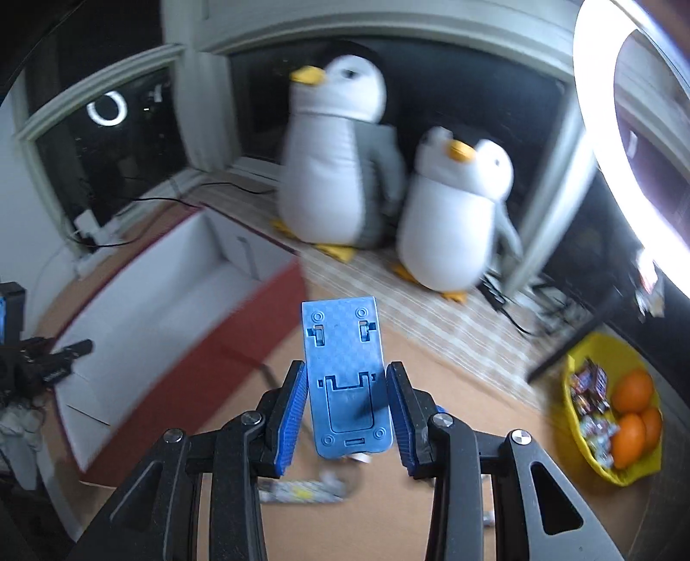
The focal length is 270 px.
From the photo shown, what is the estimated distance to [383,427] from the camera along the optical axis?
0.370 ft

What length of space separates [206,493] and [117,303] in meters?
0.253

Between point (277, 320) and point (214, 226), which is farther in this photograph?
point (214, 226)

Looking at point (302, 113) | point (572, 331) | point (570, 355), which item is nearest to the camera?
point (570, 355)

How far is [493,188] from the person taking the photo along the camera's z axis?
0.751 ft

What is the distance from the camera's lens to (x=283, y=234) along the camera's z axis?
16.51 inches

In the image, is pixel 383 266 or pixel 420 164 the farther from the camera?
pixel 383 266

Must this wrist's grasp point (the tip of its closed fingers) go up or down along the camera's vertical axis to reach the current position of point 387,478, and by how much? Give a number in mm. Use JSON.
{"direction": "down", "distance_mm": 134}

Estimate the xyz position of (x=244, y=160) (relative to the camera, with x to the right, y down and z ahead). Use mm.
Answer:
(-258, -353, 574)

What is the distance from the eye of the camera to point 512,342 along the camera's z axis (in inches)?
11.87

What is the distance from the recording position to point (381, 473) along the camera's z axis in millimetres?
213

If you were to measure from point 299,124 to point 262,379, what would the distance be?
1.024ft

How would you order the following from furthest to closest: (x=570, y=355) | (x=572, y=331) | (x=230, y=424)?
(x=572, y=331)
(x=570, y=355)
(x=230, y=424)

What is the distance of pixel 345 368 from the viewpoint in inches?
4.67

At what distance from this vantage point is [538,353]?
0.950 feet

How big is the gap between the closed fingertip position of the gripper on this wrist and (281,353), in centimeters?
18.0

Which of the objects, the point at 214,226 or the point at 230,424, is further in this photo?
the point at 214,226

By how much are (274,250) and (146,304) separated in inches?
8.42

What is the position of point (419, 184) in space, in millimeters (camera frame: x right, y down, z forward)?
(84, -132, 278)

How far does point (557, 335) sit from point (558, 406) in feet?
0.380

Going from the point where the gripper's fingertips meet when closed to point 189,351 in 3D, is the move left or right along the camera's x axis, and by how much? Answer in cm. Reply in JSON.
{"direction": "left", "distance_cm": 12.1}

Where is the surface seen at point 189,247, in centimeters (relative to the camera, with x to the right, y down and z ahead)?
(-21.9, -7.3, 32.1)

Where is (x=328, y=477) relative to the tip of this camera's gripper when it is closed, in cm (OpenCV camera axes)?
(-1.8, 12.8, 7.8)

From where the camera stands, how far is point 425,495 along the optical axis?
0.197m

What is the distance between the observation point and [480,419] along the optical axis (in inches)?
9.54

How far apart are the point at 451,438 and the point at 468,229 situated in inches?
9.82

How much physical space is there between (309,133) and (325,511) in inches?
16.09
